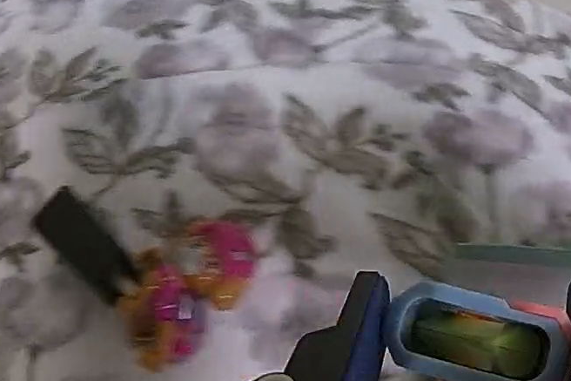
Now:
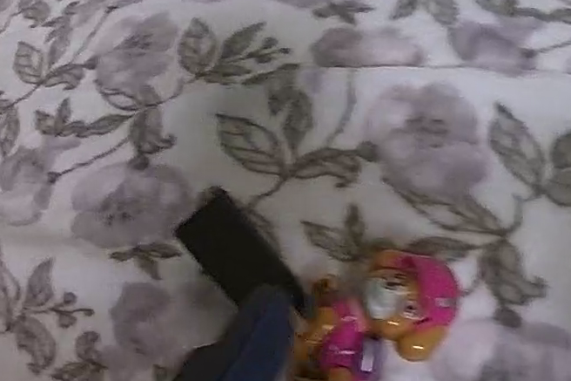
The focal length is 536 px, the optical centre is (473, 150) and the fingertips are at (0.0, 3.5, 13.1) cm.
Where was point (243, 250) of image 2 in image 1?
[89, 238]
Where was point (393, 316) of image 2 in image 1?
[200, 272]
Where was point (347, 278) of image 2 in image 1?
[168, 250]
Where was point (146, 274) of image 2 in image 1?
[15, 269]
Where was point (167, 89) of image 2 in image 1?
[21, 112]
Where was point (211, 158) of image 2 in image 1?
[60, 166]
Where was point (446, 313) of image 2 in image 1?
[244, 266]
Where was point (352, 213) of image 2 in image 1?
[171, 198]
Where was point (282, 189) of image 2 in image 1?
[116, 185]
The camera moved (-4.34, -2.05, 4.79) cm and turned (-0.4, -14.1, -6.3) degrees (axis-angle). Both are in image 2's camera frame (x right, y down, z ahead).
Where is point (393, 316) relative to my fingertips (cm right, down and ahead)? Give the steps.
Same point in image 1: (200, 272)
Lens distortion: large, but it has little effect on this depth
With the camera's turn undone = (200, 272) rotated by (0.4, 14.1, 6.3) degrees = (340, 236)
Parallax in y = 236 − 316 = -80 px
Pixels from centre = 236 − 150 = 86 px
Depth = (focal length × move down − pixels from centre × move ahead) ÷ parallax = (536 × (-2.05) − 86 × 4.79) ÷ (-80) = (-1098.8 − 411.94) ÷ (-80) = -1510.74 ÷ (-80) = 18.9 cm
Right of the camera ≈ -2.9 cm
Down from the camera ≈ 6.1 cm
From the fingertips = (right, down, depth) − fingertips = (-2.9, 6.1, 18.9) − (0.0, 3.5, 13.1) = (-2.9, 2.6, 5.8) cm
Between the fingers? no
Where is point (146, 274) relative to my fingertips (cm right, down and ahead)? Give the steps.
Same point in image 1: (15, 269)
Lens distortion: large, but it has little effect on this depth
With the camera's turn undone = (15, 269) rotated by (0.4, 14.1, 6.3) degrees = (199, 211)
Parallax in y = 211 − 274 = -63 px
Pixels from centre = 211 − 150 = 61 px
Depth = (focal length × move down − pixels from centre × move ahead) ÷ parallax = (536 × (-2.05) − 61 × 4.79) ÷ (-63) = (-1098.8 − 292.19) ÷ (-63) = -1390.99 ÷ (-63) = 22.1 cm
Right of the camera ≈ -15.9 cm
Down from the camera ≈ 6.0 cm
From the fingertips = (right, down, depth) − fingertips = (-15.9, 6.0, 22.1) − (0.0, 3.5, 13.1) = (-15.9, 2.5, 9.0) cm
Between the fingers? no
